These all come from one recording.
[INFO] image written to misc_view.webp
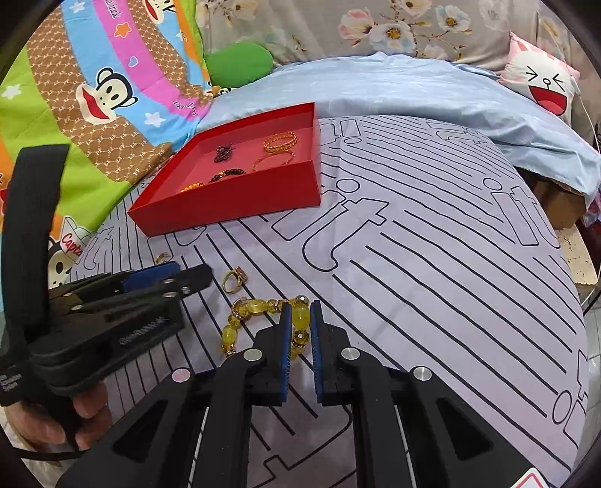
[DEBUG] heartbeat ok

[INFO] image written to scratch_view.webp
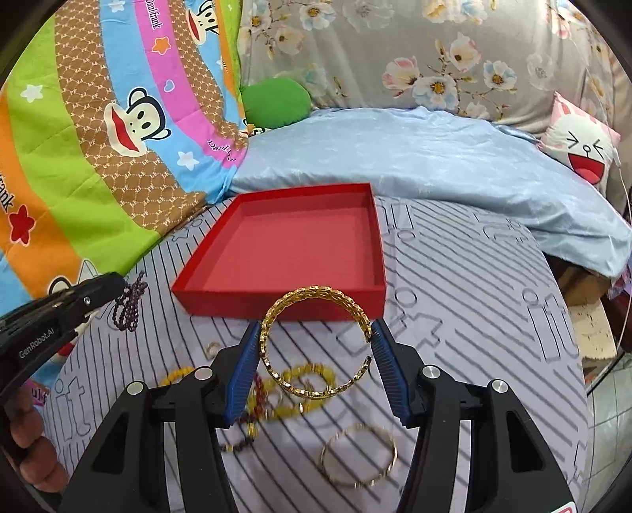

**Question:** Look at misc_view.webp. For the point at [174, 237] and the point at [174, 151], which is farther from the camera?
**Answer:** The point at [174, 151] sits farther back.

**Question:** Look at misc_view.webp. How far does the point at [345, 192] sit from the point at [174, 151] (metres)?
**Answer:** Best guess: 0.469 m.

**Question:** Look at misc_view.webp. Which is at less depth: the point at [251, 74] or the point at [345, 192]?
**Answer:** The point at [345, 192] sits closer.

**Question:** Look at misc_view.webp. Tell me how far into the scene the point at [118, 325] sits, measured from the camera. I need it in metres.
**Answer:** 0.068 m from the camera.

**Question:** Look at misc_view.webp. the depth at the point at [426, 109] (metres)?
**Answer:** It's 0.324 m away.

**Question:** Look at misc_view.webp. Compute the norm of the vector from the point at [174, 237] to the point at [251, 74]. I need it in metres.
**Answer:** Somewhere around 0.996 m.

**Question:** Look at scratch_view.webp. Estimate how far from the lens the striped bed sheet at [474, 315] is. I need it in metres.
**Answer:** Maybe 0.223 m.

